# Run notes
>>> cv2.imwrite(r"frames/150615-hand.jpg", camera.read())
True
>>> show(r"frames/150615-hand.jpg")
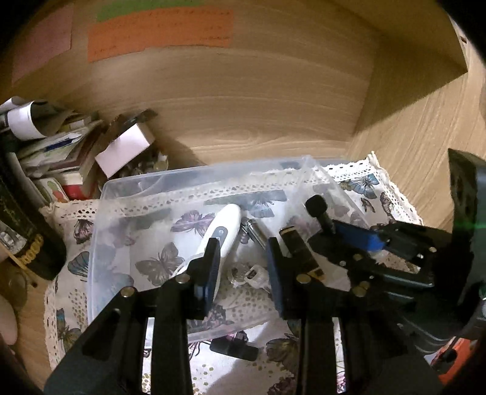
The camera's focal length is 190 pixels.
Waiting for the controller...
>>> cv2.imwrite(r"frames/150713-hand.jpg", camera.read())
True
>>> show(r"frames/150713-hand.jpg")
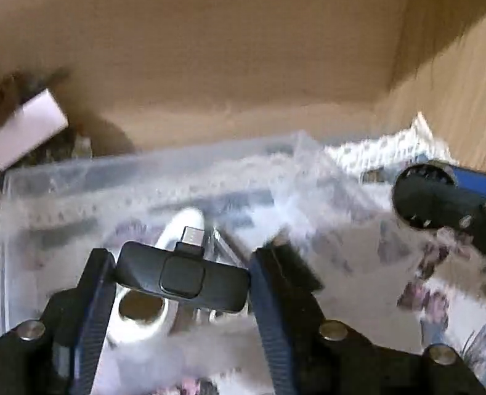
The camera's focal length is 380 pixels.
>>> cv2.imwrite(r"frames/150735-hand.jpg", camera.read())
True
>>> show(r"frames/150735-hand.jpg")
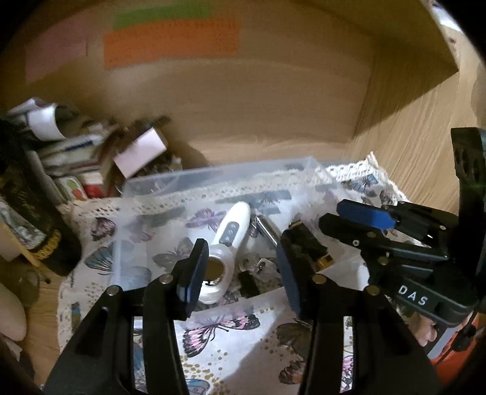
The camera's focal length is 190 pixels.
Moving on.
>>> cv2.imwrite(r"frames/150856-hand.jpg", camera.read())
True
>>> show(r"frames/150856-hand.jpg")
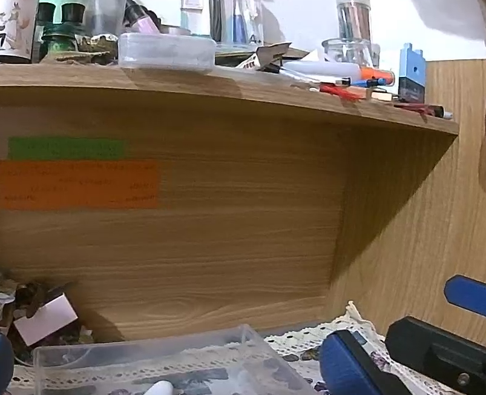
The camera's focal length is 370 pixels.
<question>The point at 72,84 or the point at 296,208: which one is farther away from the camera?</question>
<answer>the point at 296,208</answer>
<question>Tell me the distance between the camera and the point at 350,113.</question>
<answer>12.6 inches</answer>
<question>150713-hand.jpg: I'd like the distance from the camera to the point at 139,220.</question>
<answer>12.7 inches</answer>
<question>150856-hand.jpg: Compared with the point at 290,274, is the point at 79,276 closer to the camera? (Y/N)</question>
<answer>Y</answer>
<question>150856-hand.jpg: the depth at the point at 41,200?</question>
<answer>15.9 inches</answer>
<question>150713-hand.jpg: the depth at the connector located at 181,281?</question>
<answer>4.7 inches</answer>
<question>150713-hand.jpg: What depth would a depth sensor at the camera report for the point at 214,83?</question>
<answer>15.6 inches</answer>
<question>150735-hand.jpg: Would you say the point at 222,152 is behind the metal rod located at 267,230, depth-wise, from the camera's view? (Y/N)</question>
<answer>Y</answer>
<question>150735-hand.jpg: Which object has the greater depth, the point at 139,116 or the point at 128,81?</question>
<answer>the point at 139,116</answer>
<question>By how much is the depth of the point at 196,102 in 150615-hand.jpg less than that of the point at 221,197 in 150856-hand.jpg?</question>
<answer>10.7 inches</answer>
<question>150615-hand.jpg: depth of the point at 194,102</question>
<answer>9.6 inches</answer>
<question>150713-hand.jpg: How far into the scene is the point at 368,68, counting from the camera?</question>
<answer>18.5 inches</answer>
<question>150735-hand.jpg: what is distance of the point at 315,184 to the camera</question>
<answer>10.3 inches</answer>
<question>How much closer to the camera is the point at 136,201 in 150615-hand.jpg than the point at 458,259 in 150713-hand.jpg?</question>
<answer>5.6 inches</answer>
